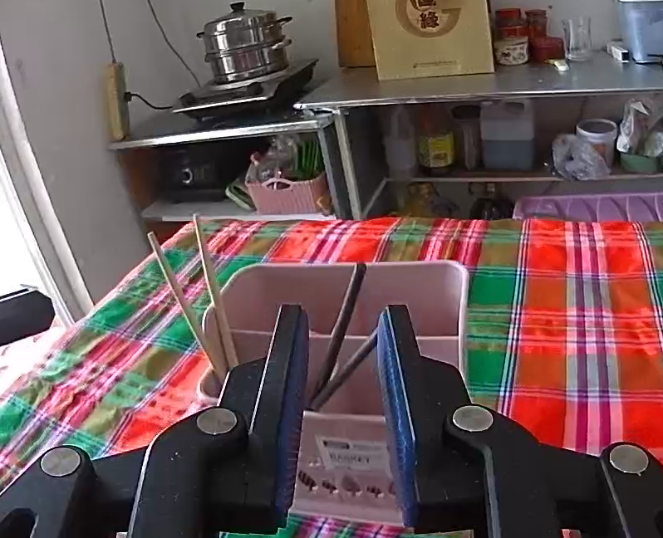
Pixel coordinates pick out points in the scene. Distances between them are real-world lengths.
What's the straight distance from point (106, 242) over to point (203, 338)?
=> 53.5 in
Give an estimate of the distance between point (53, 28) and point (105, 337).
=> 44.1 in
depth of point (106, 242)
=> 58.8 in
Please tell me the depth of point (256, 379) as seen from the camera.
=> 3.9 in
Which is the more faraway one, point (105, 337) or point (204, 208)?
=> Point (204, 208)
